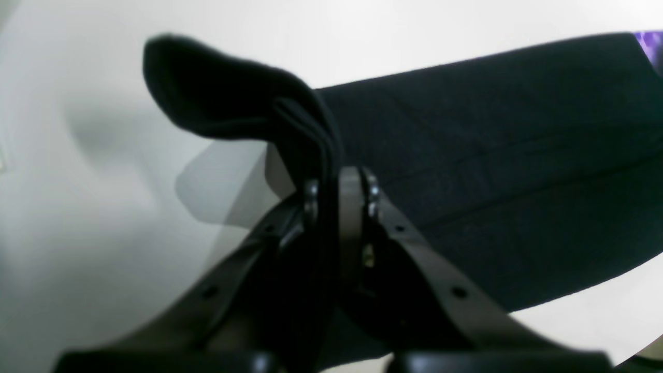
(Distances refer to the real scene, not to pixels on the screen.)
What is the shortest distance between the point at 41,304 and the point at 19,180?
0.083 m

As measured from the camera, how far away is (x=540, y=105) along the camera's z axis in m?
0.204

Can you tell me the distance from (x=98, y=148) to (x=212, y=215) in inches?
3.60

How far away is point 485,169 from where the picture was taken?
18.9 centimetres

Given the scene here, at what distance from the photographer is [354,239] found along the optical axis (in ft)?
0.320

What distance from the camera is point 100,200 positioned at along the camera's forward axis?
0.606 ft

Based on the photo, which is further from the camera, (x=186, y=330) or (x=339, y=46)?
(x=339, y=46)

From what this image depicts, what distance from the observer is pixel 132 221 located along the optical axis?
7.24 inches

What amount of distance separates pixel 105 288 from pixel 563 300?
0.310 meters

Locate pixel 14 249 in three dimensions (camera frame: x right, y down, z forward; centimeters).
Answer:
(-20.7, 3.9, 17.6)

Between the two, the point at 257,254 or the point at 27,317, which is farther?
the point at 27,317

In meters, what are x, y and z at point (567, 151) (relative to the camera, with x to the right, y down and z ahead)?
(0.163, -0.027, 0.198)

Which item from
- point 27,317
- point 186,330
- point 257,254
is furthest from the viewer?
point 27,317

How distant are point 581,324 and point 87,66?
404 mm

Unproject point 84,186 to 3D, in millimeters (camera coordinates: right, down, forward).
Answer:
(-169, -2, 185)

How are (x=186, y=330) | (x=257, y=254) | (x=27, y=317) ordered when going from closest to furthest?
(x=186, y=330) < (x=257, y=254) < (x=27, y=317)

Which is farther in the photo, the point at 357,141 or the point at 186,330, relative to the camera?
the point at 357,141

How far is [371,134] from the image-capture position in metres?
0.187

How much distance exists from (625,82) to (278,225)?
0.305 meters

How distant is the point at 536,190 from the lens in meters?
0.189

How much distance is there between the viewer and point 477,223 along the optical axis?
0.593 ft

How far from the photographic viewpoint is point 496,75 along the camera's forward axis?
0.697ft

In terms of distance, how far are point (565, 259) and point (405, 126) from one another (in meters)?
0.139
